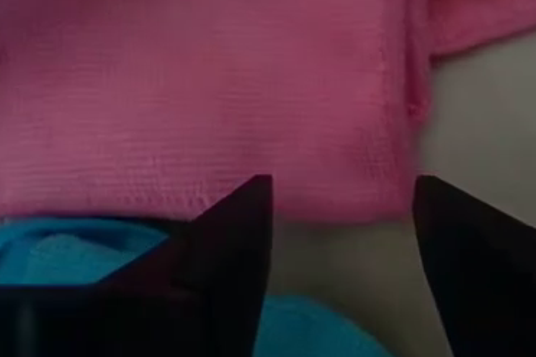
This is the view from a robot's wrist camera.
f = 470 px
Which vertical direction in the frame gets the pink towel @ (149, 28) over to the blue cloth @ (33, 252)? down
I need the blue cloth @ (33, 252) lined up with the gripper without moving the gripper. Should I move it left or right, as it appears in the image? right
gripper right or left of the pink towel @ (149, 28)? right
